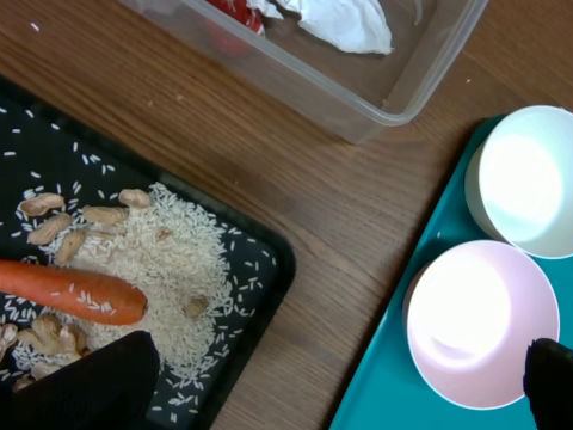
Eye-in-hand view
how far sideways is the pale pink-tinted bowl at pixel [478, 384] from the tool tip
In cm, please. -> It comes to 10.6 cm to the right.
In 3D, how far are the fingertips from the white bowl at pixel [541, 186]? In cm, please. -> Something like 31.4 cm.
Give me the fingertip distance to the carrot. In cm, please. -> 25.2 cm away.
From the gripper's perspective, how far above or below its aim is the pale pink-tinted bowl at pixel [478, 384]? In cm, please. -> You need 17.8 cm down.
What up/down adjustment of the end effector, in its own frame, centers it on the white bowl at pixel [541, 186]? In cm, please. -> Move the gripper 5.7 cm down.
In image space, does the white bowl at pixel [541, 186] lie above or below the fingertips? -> In the photo, the white bowl at pixel [541, 186] is above the fingertips.
